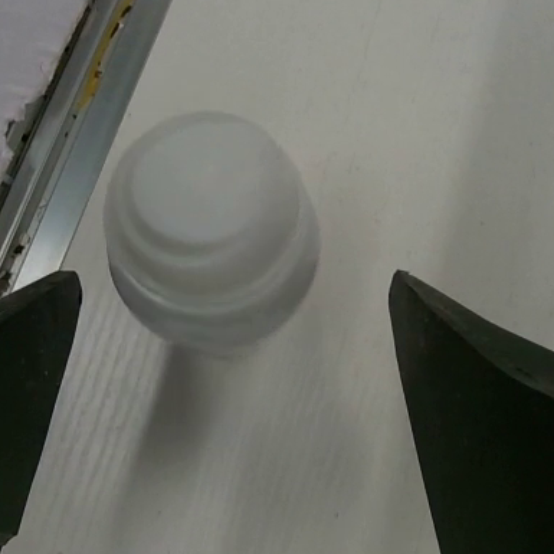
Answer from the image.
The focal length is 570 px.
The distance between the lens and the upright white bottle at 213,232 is 23.4cm.
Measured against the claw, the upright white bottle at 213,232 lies left.
